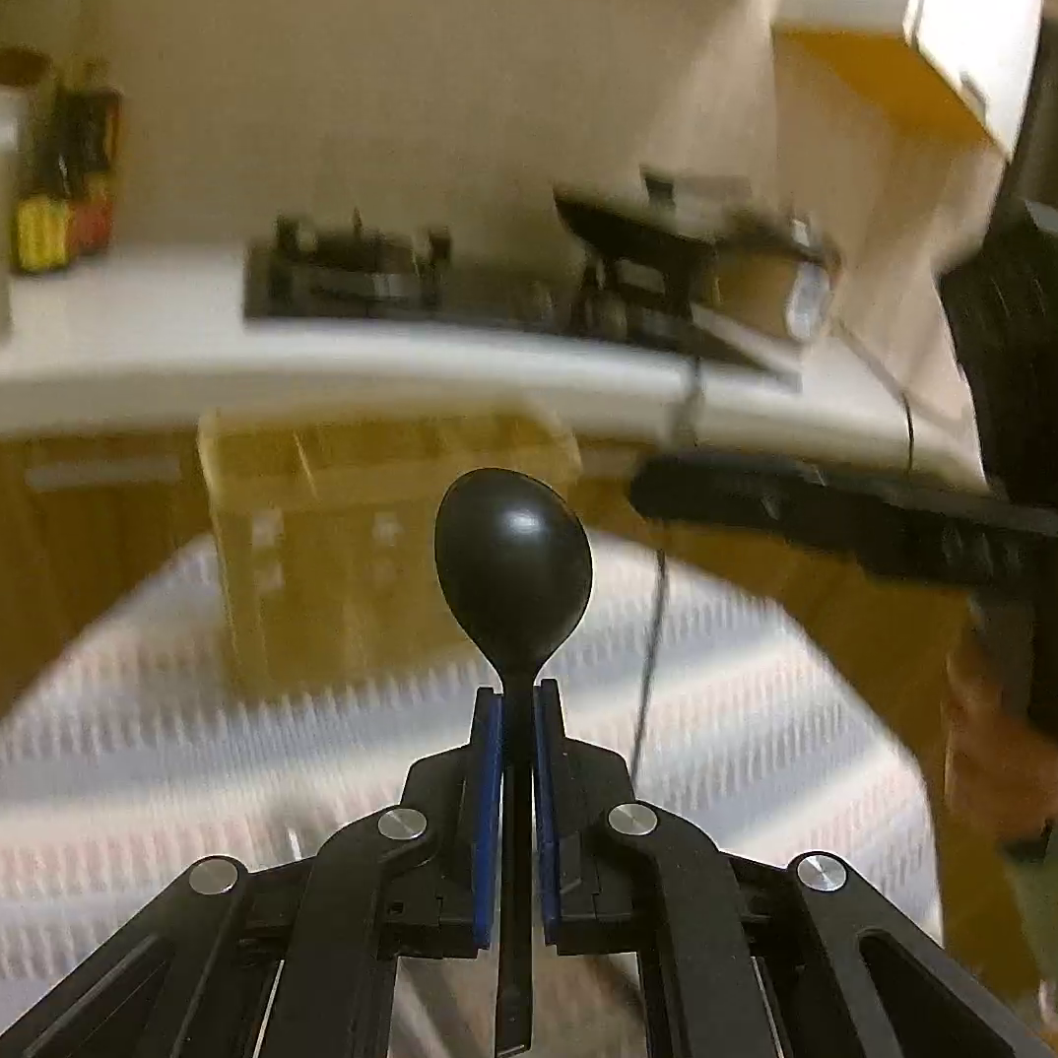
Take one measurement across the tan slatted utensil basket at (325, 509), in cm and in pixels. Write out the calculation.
Actual size ≈ 14.9 cm
Edges: (383, 413), (419, 668)
Size in the image = √((419 − 383)² + (668 − 413)²) = 258 px
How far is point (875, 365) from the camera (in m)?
1.185
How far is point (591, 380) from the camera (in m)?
0.544
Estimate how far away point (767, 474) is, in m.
0.148
